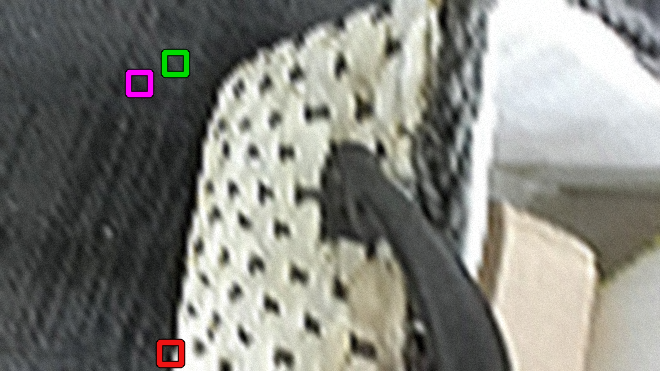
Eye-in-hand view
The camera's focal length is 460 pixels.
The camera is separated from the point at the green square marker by 11.9 inches.
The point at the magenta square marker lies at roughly 11.4 inches from the camera.
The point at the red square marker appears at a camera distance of 11.5 inches.
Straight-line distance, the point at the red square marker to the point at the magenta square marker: 6.8 inches.
